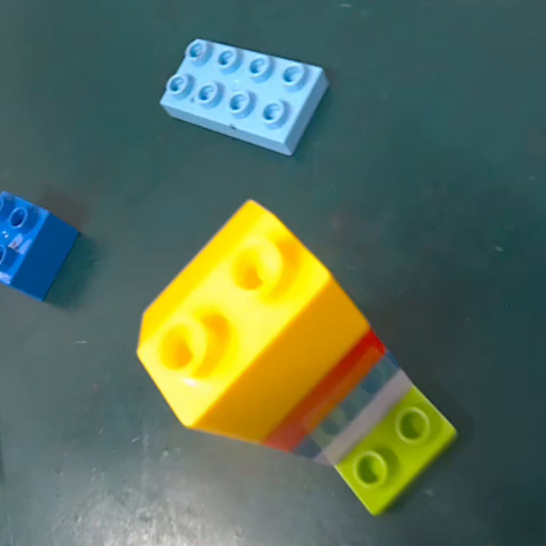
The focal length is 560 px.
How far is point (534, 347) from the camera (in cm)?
16.2
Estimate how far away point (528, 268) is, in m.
0.169
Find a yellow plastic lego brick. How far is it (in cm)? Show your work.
Location: (253, 320)
Edge pixels: (172, 408), (315, 258)
Size in pixels = sqrt((315 - 172)^2 + (408 - 258)^2) = 207 px
Real size: about 3.1 cm
Depth = focal length * real size / size in pixels = 560 * 3.1 / 207 = 8.4 cm
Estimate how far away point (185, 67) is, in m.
0.241
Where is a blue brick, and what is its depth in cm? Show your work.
Location: (247, 94)
Edge pixels: (230, 136), (257, 53)
Size in pixels = sqrt((257 - 230)^2 + (136 - 53)^2) = 87 px
Real size: about 3.3 cm
Depth = focal length * real size / size in pixels = 560 * 3.3 / 87 = 21.2 cm
